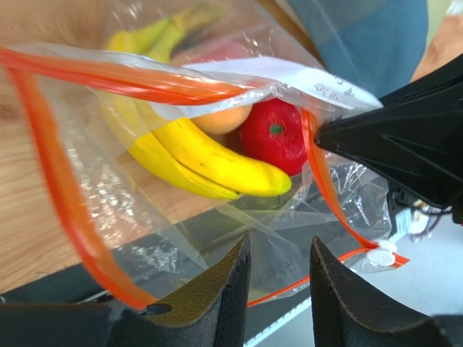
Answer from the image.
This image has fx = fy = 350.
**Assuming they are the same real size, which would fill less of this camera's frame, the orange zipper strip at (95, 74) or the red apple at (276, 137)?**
the red apple

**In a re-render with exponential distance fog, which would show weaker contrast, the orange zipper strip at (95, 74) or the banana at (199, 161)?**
the banana

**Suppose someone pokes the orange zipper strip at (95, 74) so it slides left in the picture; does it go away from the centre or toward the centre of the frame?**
away from the centre

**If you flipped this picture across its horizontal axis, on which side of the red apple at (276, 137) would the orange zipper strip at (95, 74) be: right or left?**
left

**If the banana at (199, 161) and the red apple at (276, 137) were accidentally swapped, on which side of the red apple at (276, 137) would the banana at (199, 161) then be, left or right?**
right

